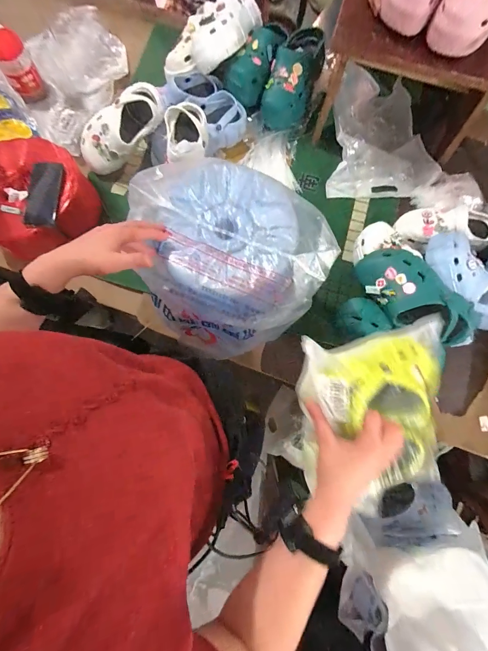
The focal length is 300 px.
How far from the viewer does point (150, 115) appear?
2.600 feet

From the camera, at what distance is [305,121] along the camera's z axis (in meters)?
0.885

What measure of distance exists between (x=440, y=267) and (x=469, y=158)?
1.966 feet

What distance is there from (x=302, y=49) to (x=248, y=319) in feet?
2.697

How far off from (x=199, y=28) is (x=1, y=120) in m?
0.577

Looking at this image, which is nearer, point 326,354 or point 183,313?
point 326,354

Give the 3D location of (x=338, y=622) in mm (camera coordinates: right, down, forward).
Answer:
(247, 777, 763)

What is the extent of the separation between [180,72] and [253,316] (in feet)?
2.672

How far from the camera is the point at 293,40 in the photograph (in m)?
0.876

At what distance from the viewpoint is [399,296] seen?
24.80 inches

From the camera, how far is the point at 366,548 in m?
0.688

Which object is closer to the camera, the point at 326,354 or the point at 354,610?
the point at 326,354

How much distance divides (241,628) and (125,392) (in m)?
0.277

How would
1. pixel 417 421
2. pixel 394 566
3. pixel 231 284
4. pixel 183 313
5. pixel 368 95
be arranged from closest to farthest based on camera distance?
pixel 417 421 → pixel 231 284 → pixel 183 313 → pixel 394 566 → pixel 368 95

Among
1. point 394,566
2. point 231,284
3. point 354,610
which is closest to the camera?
point 231,284

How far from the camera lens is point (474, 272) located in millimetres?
677

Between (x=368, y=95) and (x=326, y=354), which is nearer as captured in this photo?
(x=326, y=354)

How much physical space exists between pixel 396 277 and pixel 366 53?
51.3cm

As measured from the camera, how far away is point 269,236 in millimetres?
539

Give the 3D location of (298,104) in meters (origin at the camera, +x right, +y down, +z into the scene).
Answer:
(0.151, -0.611, 0.864)

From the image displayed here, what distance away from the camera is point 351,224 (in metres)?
0.860

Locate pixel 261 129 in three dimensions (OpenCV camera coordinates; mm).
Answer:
(51, -553, 881)

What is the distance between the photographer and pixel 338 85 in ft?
2.701
